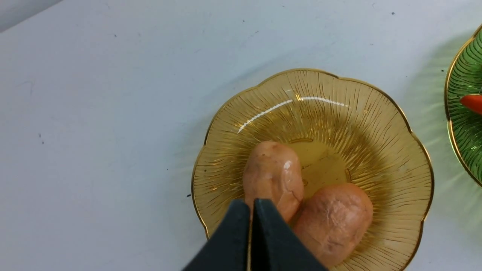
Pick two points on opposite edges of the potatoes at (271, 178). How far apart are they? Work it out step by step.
Actual size ≈ 6.5 cm
Edges: (244, 170), (303, 188)
Size in pixels = sqrt((303 - 244)^2 + (188 - 170)^2) = 62 px
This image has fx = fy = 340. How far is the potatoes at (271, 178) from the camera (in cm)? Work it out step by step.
Depth = focal length * actual size / size in pixels = 340 * 6.5 / 62 = 35.6 cm
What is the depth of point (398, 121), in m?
0.351
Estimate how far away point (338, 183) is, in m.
0.384
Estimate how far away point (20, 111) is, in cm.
48.5
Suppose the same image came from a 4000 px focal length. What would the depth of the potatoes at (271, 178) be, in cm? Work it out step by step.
Depth = focal length * actual size / size in pixels = 4000 * 6.5 / 62 = 419.4 cm
